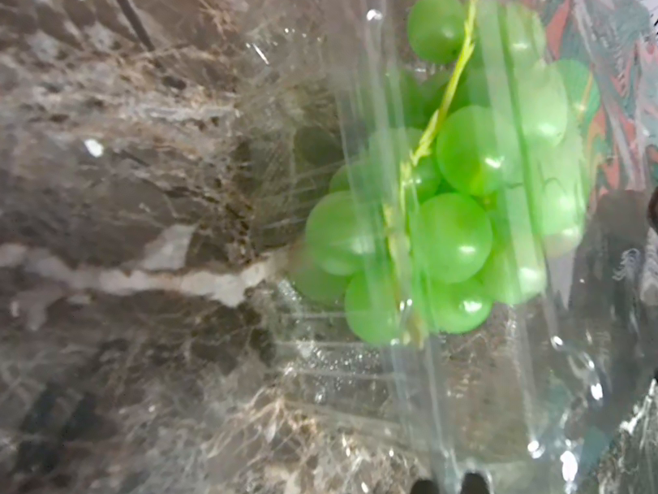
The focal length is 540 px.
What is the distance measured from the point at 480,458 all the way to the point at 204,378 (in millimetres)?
63

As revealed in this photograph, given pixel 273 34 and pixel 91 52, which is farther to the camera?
pixel 273 34

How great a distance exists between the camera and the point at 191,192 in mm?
134

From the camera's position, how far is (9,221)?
0.362ft

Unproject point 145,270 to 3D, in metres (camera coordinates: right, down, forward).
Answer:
(-0.036, 0.004, 0.126)

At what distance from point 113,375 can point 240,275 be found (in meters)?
0.033

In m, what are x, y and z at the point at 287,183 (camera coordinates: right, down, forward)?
(-0.009, -0.016, 0.145)

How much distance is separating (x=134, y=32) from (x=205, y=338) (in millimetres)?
65

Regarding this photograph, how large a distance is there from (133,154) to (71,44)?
0.023m

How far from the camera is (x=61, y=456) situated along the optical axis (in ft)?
0.371

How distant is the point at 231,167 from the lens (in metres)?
0.142

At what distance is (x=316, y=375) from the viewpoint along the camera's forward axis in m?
0.148

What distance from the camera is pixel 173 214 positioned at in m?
0.131

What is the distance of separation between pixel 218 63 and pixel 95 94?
31mm

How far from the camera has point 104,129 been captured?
0.122 m

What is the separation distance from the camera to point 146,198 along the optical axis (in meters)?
0.127

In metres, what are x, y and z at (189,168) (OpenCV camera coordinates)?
(-0.030, -0.018, 0.134)

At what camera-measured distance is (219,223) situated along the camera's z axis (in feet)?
0.454

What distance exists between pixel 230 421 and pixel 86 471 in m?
0.030
